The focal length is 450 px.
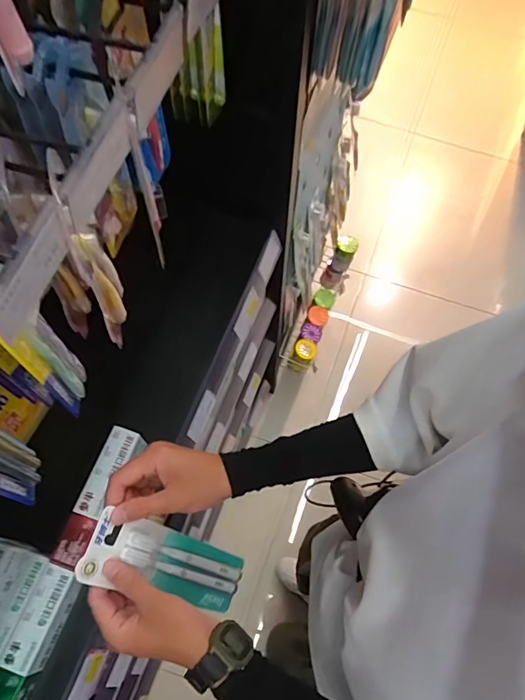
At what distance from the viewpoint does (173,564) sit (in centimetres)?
43.5

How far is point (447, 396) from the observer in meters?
0.399

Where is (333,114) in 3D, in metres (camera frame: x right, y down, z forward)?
(0.139, -0.422, 0.987)

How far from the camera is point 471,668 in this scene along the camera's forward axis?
223mm

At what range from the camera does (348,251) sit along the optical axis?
5.038 feet

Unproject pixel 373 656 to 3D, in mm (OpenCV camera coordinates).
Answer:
(92, 254, 324)

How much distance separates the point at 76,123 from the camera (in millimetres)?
509

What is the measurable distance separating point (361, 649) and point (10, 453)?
386 millimetres

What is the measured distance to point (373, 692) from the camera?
32.1 cm

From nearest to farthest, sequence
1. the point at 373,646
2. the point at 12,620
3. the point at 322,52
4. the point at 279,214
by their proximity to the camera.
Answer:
the point at 373,646, the point at 12,620, the point at 322,52, the point at 279,214

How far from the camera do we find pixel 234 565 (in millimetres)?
507

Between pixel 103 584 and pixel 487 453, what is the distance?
0.339 metres

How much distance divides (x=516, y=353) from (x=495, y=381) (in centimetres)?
2.7

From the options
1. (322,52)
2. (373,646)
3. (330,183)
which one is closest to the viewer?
(373,646)

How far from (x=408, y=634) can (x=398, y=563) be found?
6.3cm

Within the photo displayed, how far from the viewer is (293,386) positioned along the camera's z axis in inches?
86.59

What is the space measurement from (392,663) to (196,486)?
221mm

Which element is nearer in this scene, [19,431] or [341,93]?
[19,431]

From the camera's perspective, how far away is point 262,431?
211.8 centimetres

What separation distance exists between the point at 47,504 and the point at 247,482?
447mm

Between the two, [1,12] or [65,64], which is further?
[65,64]

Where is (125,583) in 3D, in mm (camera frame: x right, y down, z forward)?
(-122, 212, 370)

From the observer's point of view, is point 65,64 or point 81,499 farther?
point 81,499
